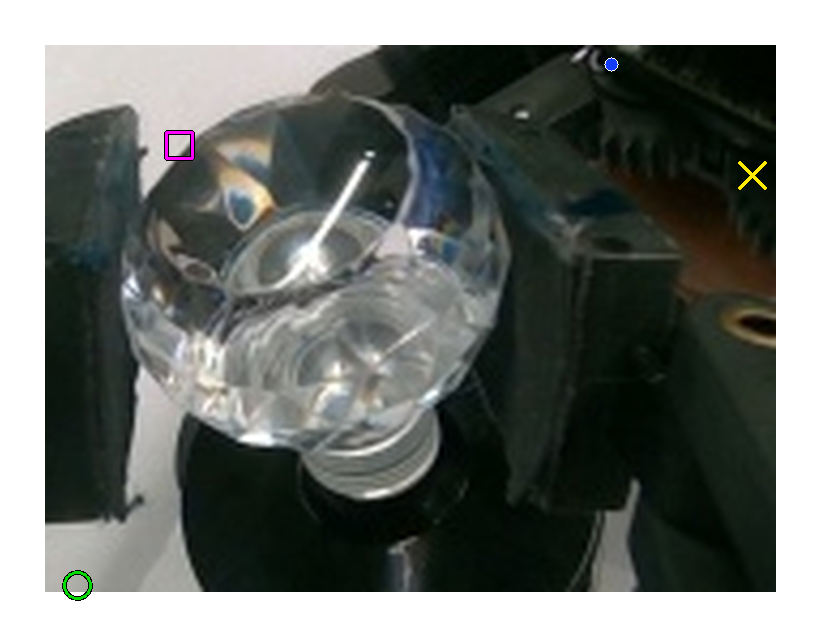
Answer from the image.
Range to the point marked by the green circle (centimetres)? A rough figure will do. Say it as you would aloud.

Twenty centimetres

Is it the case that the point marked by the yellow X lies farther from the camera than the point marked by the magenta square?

No

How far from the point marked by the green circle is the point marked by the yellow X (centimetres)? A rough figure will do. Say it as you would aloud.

Sixteen centimetres

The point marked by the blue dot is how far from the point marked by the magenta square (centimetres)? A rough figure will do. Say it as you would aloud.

Eighteen centimetres

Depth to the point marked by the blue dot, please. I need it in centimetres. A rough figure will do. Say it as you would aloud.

Fourteen centimetres

